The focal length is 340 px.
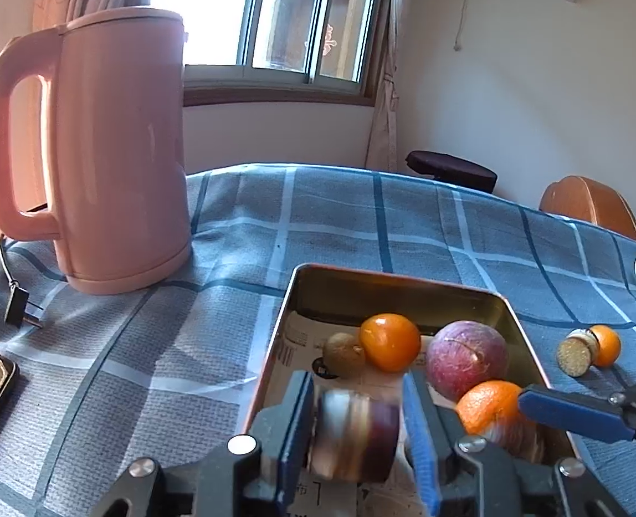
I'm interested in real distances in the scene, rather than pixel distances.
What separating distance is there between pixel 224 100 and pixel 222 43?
0.273 meters

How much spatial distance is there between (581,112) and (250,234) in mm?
2540

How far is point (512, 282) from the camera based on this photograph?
32.3 centimetres

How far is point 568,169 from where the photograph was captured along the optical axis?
6.207 ft

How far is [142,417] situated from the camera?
0.152m

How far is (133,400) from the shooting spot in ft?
0.524

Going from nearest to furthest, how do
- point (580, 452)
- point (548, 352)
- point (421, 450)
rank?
point (421, 450), point (580, 452), point (548, 352)

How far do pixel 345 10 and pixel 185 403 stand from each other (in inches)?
89.84

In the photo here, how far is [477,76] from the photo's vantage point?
2022 mm

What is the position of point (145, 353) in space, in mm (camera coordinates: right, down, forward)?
(-114, 58, 194)

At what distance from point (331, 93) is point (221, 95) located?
2.675ft

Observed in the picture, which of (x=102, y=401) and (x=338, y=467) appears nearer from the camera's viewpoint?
(x=338, y=467)

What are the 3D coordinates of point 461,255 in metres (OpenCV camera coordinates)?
(0.154, -0.005, 0.342)

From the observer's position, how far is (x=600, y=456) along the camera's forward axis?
13.2cm

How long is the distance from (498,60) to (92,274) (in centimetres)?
263.4

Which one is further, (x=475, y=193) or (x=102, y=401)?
(x=475, y=193)

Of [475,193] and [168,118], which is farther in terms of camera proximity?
[475,193]

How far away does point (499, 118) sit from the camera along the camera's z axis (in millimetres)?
2055

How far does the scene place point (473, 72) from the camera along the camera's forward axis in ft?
6.637

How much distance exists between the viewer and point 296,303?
0.230 metres

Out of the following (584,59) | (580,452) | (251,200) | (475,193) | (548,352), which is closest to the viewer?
(580,452)

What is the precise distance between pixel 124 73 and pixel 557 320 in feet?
1.444

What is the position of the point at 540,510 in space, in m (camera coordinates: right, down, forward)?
(0.051, 0.058, 0.050)
